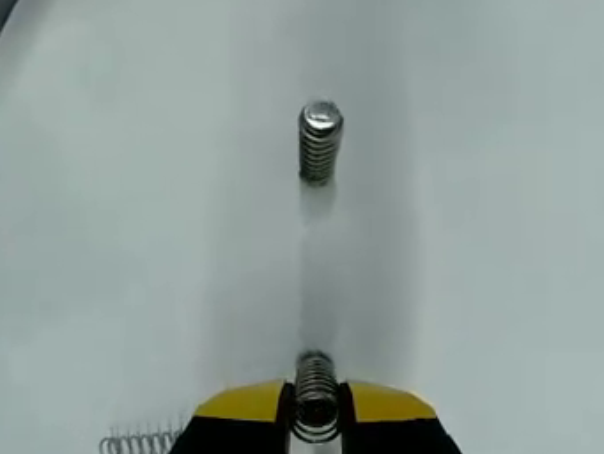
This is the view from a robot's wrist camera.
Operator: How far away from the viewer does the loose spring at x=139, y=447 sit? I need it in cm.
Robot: Approximately 14.9 centimetres.
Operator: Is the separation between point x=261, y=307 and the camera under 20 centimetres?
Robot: Yes.
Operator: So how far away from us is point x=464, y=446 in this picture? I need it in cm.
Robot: Approximately 14.9 centimetres.
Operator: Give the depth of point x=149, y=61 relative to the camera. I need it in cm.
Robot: Approximately 19.0 centimetres.
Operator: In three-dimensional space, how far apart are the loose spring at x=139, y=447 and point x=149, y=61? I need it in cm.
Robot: Approximately 20.8 centimetres.
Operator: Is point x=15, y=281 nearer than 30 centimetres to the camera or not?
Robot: Yes.
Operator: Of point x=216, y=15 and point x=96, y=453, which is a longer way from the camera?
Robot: Point x=216, y=15.
